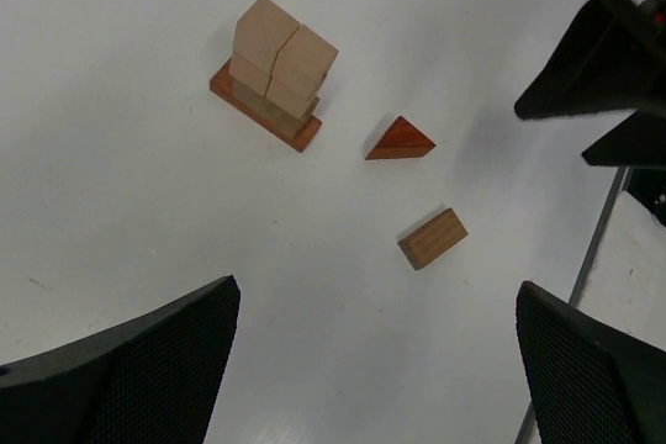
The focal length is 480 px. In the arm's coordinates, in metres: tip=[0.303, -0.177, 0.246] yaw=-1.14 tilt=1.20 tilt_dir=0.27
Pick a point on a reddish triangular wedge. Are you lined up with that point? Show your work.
Reddish triangular wedge: at (400, 139)
Spot straight below the gripper: (265, 337)
Error right in the picture ~ 0.096 m
Error up in the picture ~ 0.168 m
Picture right, in the arm's axes = (cos(yaw), sin(yaw)) = (cos(-1.14), sin(-1.14)) = (0.418, -0.909)
Picture up, in the arm's axes = (-sin(yaw), cos(yaw)) = (0.909, 0.418)
Move = error right * picture right + error up * picture up = 0.096 * (0.418, -0.909) + 0.168 * (0.909, 0.418) = (0.193, -0.017) m
Goal = tip + move = (0.303, -0.177) + (0.193, -0.017) = (0.496, -0.194) m
Length of the move = sqrt(0.193**2 + (-0.017)**2) = 0.194 m
Lined up (within 0.02 m)? 0.194 >= 0.02, so no
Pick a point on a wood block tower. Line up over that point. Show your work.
Wood block tower: at (274, 69)
Spot straight below the gripper: (265, 337)
Error right in the picture ~ -0.020 m
Error up in the picture ~ 0.169 m
Picture right, in the arm's axes = (cos(yaw), sin(yaw)) = (cos(-1.14), sin(-1.14)) = (0.418, -0.909)
Picture up, in the arm's axes = (-sin(yaw), cos(yaw)) = (0.909, 0.418)
Move = error right * picture right + error up * picture up = -0.020 * (0.418, -0.909) + 0.169 * (0.909, 0.418) = (0.145, 0.089) m
Goal = tip + move = (0.303, -0.177) + (0.145, 0.089) = (0.448, -0.088) m
Length of the move = sqrt(0.145**2 + 0.089**2) = 0.170 m
Lined up before the move (within 0.02 m)? 0.170 >= 0.02, so no
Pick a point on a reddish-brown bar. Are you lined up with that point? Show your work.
Reddish-brown bar: at (308, 135)
Spot straight below the gripper: (265, 337)
Error right in the picture ~ 0.019 m
Error up in the picture ~ 0.164 m
Picture right, in the arm's axes = (cos(yaw), sin(yaw)) = (cos(-1.14), sin(-1.14)) = (0.418, -0.909)
Picture up, in the arm's axes = (-sin(yaw), cos(yaw)) = (0.909, 0.418)
Move = error right * picture right + error up * picture up = 0.019 * (0.418, -0.909) + 0.164 * (0.909, 0.418) = (0.157, 0.051) m
Goal = tip + move = (0.303, -0.177) + (0.157, 0.051) = (0.460, -0.126) m
Length of the move = sqrt(0.157**2 + 0.051**2) = 0.165 m
Lined up (within 0.02 m)? 0.165 >= 0.02, so no
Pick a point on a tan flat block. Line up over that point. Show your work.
Tan flat block: at (433, 238)
Spot straight below the gripper: (265, 337)
Error right in the picture ~ 0.135 m
Error up in the picture ~ 0.089 m
Picture right, in the arm's axes = (cos(yaw), sin(yaw)) = (cos(-1.14), sin(-1.14)) = (0.418, -0.909)
Picture up, in the arm's axes = (-sin(yaw), cos(yaw)) = (0.909, 0.418)
Move = error right * picture right + error up * picture up = 0.135 * (0.418, -0.909) + 0.089 * (0.909, 0.418) = (0.137, -0.086) m
Goal = tip + move = (0.303, -0.177) + (0.137, -0.086) = (0.440, -0.263) m
Length of the move = sqrt(0.137**2 + (-0.086)**2) = 0.162 m
Lined up before the move (within 0.02 m)? 0.162 >= 0.02, so no
